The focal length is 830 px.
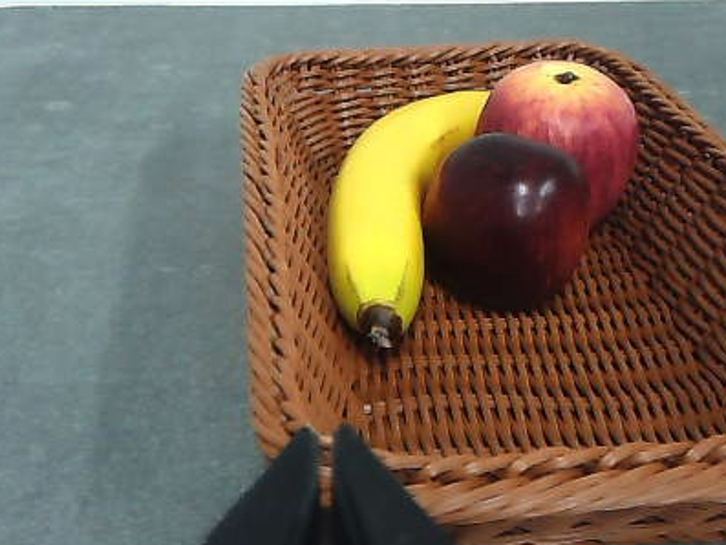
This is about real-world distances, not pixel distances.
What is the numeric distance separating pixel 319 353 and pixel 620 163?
16.7 cm

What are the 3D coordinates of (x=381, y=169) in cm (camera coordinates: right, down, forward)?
(0.7, -4.2, 33.8)

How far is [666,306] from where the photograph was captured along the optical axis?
33.1 centimetres

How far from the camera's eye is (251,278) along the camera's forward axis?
25.7cm

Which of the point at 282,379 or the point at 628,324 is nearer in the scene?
the point at 282,379

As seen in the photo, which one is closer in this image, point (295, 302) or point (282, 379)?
point (282, 379)

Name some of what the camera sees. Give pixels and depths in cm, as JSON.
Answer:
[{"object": "red-orange fruit", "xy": [567, 119], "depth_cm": 33.6}, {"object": "dark maroon fruit", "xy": [509, 216], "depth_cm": 30.0}, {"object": "wicker basket", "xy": [569, 452], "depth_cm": 19.7}, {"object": "yellow banana", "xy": [384, 203], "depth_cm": 31.7}]

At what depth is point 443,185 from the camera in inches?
12.56

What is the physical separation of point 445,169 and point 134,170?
0.198 meters

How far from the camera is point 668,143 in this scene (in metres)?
0.358

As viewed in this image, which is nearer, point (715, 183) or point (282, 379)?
point (282, 379)

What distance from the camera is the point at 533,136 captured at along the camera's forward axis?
0.335 meters

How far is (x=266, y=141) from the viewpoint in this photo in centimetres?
33.6

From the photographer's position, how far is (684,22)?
26.56 inches

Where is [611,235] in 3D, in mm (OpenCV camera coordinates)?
(110, -17, 375)

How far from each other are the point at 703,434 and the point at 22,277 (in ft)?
0.907

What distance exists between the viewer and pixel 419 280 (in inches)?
11.83

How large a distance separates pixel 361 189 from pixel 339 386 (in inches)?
3.55
